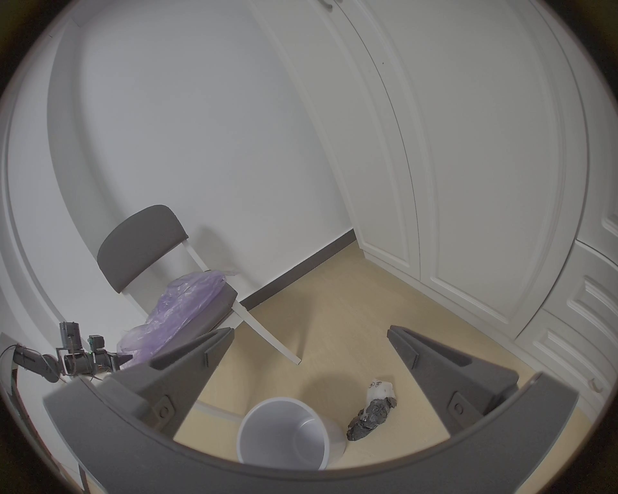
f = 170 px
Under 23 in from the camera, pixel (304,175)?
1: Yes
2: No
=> 2
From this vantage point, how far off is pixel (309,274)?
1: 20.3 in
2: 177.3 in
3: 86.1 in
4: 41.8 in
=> 4
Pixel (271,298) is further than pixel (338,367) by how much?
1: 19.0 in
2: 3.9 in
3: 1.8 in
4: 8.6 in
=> 1
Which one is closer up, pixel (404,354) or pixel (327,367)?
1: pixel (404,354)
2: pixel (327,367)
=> 1
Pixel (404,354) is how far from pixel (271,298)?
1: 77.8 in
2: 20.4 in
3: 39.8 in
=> 3
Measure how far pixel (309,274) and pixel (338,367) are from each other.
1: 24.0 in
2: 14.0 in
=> 1
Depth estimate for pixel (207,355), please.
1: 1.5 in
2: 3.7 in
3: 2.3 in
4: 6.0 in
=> 3
